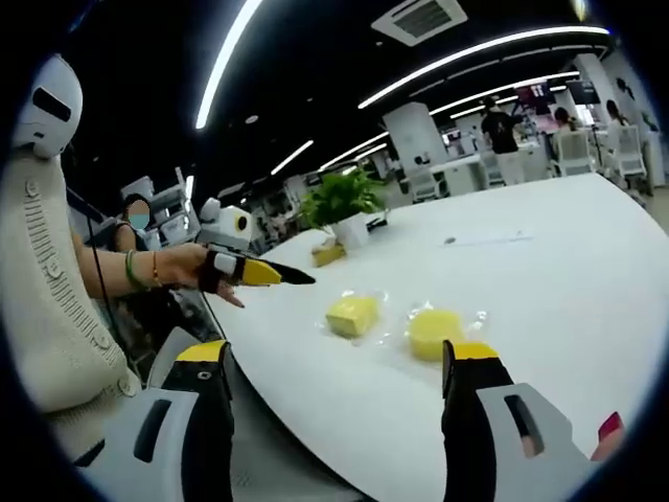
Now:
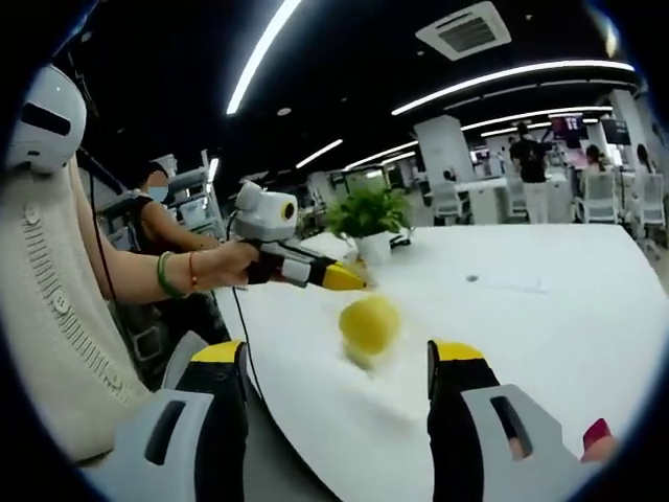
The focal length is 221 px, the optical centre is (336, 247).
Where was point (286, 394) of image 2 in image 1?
[275, 378]
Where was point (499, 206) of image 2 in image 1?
[475, 182]
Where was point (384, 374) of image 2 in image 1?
[370, 342]
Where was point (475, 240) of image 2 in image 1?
[452, 208]
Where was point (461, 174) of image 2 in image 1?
[434, 157]
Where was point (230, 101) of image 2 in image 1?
[198, 115]
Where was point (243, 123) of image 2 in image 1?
[212, 136]
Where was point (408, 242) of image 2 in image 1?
[385, 222]
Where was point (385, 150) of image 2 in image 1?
[356, 145]
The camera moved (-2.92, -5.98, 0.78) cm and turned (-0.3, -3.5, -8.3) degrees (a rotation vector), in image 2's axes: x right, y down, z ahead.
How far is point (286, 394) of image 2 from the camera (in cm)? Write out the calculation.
Same point in image 1: (275, 378)
Lens distortion: too large to triangulate
Estimated depth ≈ 34.7 cm
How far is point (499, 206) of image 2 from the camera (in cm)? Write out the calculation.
Same point in image 1: (475, 182)
Lens distortion: too large to triangulate
Estimated depth ≈ 250.6 cm
